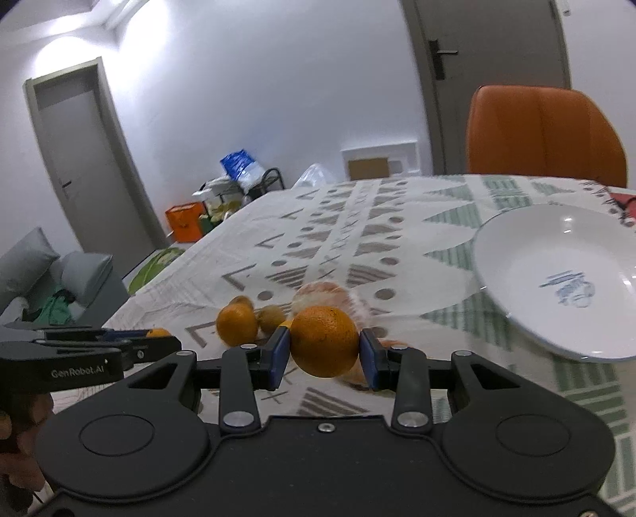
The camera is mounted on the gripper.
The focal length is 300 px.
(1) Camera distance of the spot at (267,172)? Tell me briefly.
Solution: Roughly 183cm.
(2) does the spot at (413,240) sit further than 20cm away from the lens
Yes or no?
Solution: Yes
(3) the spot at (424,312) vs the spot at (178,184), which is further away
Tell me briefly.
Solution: The spot at (178,184).
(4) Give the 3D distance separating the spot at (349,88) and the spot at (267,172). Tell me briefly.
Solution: About 75cm.
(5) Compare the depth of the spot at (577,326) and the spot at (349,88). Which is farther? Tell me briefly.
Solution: I'd go with the spot at (349,88).
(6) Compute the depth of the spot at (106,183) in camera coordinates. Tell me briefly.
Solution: It's 200cm away.
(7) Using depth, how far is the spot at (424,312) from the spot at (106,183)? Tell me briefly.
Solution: Looks like 276cm.
